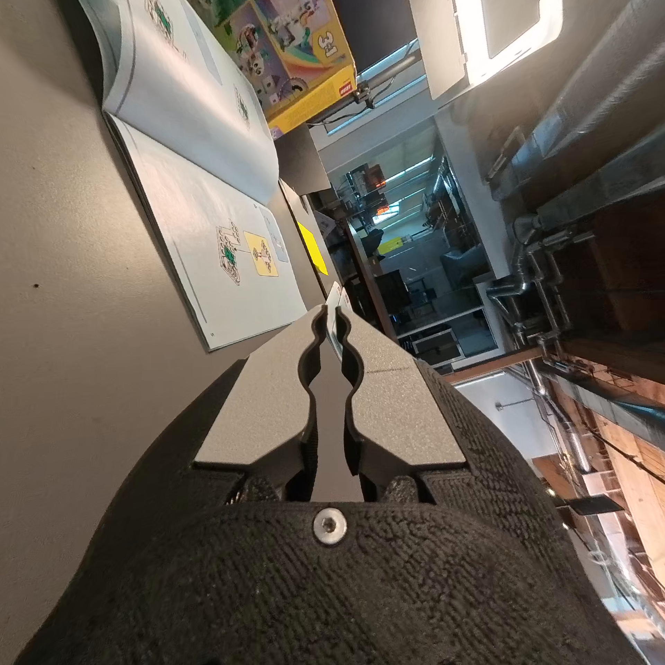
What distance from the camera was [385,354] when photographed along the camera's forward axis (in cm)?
9.9

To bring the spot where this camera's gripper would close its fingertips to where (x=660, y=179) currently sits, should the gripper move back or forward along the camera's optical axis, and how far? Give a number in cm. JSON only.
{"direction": "forward", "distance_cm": 182.1}

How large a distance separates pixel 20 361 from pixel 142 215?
3.54 inches

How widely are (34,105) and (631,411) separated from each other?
4.31 meters

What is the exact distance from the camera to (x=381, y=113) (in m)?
4.57

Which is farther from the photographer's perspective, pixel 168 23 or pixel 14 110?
pixel 168 23

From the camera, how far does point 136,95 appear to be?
142 millimetres

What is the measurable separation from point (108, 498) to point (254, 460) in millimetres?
55

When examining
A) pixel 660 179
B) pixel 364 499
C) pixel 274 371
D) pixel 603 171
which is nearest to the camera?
pixel 274 371

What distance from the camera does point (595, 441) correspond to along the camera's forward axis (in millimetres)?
4884

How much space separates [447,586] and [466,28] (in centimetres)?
82.7

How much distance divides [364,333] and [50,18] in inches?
8.00

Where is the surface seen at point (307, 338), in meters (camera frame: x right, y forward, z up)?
(-0.010, 0.108, -0.002)

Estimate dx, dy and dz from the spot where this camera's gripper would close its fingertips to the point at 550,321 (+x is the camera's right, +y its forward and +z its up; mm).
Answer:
(3318, 4085, 157)

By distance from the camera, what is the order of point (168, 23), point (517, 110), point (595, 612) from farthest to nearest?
point (517, 110) → point (168, 23) → point (595, 612)

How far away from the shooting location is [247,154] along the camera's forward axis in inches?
9.25

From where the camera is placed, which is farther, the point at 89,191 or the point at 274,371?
the point at 89,191

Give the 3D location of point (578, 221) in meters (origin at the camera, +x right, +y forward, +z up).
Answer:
(2.883, 3.263, 1.298)

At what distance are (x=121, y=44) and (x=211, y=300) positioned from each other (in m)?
0.13

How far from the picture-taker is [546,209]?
336.5 centimetres

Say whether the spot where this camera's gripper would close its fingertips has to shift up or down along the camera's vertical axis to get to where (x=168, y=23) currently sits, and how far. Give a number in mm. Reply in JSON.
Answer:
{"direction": "up", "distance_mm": 162}

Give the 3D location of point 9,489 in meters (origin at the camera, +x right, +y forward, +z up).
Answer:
(-0.076, 0.066, -0.037)

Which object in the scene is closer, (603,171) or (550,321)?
(603,171)

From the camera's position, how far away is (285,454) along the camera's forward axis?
6.8 centimetres

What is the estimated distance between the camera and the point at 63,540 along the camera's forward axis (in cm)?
7.1

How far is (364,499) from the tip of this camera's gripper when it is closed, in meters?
0.21

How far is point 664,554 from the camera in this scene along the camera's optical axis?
4.40 meters
